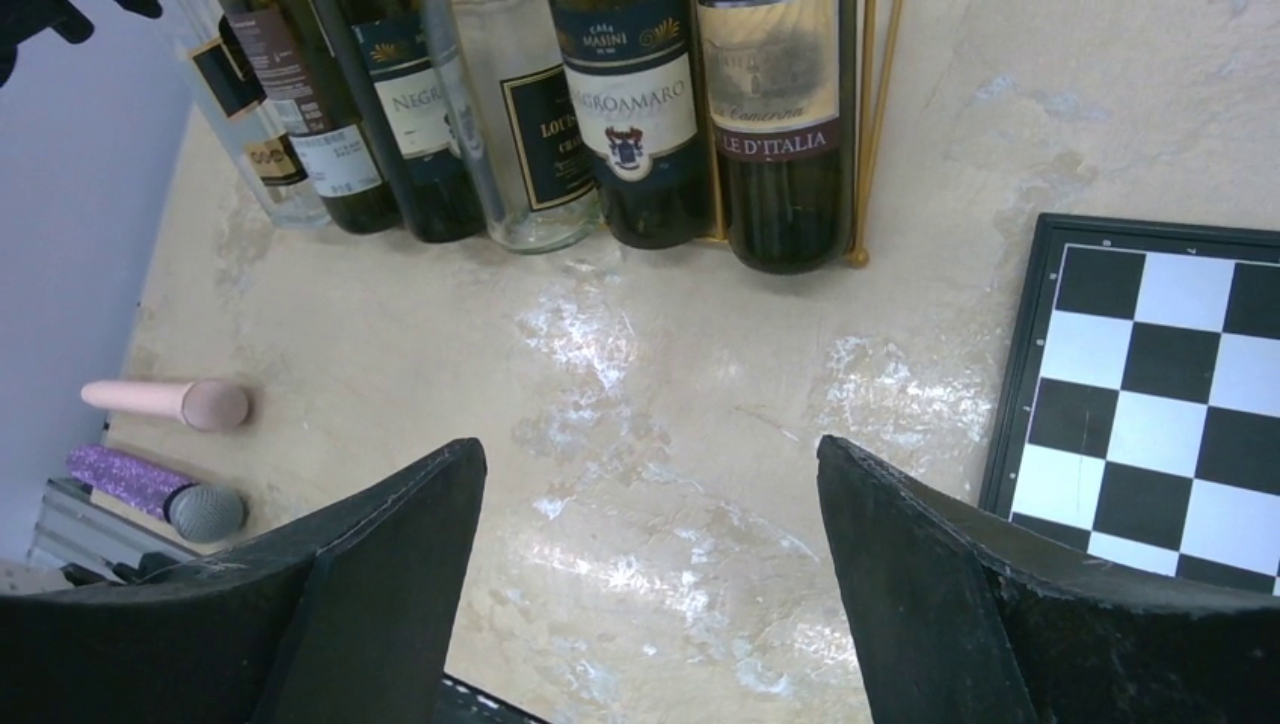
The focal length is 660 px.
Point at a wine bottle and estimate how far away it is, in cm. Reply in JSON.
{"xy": [770, 38], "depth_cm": 29.2}
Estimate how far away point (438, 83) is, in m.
0.398
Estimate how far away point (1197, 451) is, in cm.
30.7
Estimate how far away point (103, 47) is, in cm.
67.7
